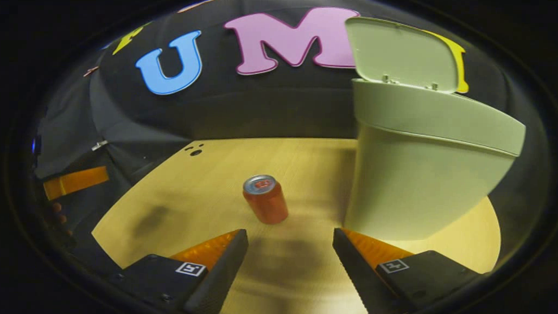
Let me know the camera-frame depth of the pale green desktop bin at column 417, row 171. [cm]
11.2
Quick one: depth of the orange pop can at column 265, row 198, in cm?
24.0
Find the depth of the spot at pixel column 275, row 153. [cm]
53.4
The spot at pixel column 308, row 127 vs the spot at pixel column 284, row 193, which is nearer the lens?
spot at pixel column 284, row 193
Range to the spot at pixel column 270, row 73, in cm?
42.7
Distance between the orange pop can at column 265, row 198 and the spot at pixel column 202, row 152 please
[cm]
49.3
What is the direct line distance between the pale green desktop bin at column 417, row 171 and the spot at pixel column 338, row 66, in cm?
38.5
